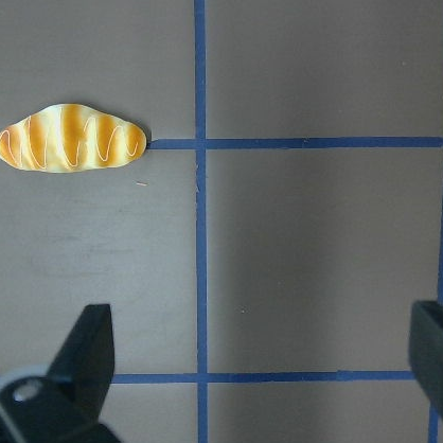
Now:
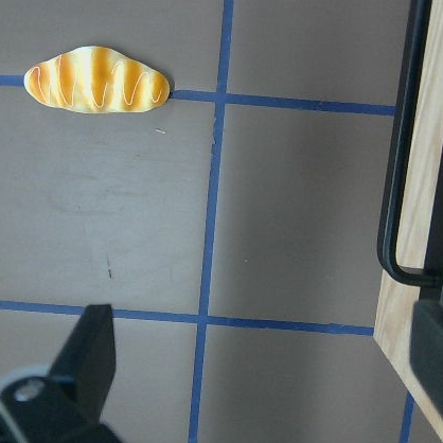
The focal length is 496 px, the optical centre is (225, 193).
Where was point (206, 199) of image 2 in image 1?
[194, 251]
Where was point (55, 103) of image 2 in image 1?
[28, 166]
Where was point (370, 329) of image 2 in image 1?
[382, 372]
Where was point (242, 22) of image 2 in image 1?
[215, 65]
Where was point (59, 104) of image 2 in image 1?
[32, 166]
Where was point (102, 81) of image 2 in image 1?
[74, 139]
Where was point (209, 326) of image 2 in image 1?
[210, 385]
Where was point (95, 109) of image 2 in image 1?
[70, 168]
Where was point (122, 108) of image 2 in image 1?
[97, 165]
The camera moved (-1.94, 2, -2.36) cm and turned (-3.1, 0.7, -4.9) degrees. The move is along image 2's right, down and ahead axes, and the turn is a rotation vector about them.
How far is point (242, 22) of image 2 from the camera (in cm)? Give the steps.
Match in image 1: (215, 65)
Lens distortion: small
Without the rotation = (215, 65) rotated by (3.1, -0.7, 4.9) degrees = (221, 35)
Parallax in x = 221 - 242 = -21 px
Pixels from centre = 221 - 225 = -4 px
Depth = (focal length · move right - pixels from centre · move ahead) / parallax = (496 · (-1.94) - (-4) · (-2.36)) / (-21) = (-962.24 - 9.44) / (-21) = -971.68 / (-21) = 46.3 cm
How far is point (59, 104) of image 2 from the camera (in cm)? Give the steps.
Match in image 1: (32, 166)
Lens distortion: small
Without the rotation = (32, 166) rotated by (3.1, -0.7, 4.9) degrees = (28, 122)
Parallax in x = 28 - 59 = -31 px
Pixels from centre = 28 - 225 = -197 px
Depth = (focal length · move right - pixels from centre · move ahead) / parallax = (496 · (-1.94) - (-197) · (-2.36)) / (-31) = (-962.24 - 464.92) / (-31) = -1427.16 / (-31) = 46.0 cm
